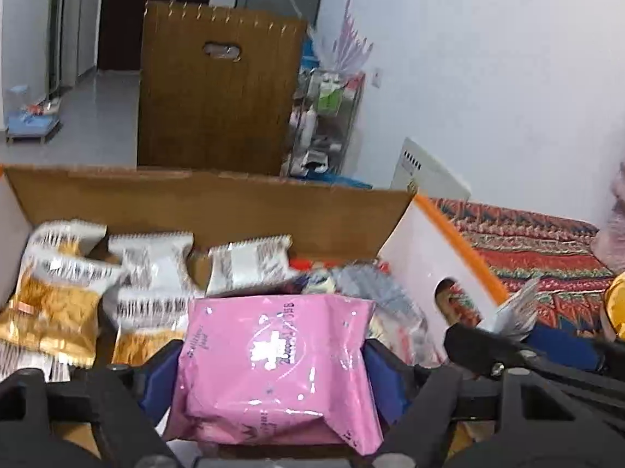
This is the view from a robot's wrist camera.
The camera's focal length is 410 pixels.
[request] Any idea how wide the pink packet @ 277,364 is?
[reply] 6.3 cm
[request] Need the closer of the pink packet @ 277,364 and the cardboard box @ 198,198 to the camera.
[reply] the pink packet
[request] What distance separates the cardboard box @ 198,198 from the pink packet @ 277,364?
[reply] 18.4 cm
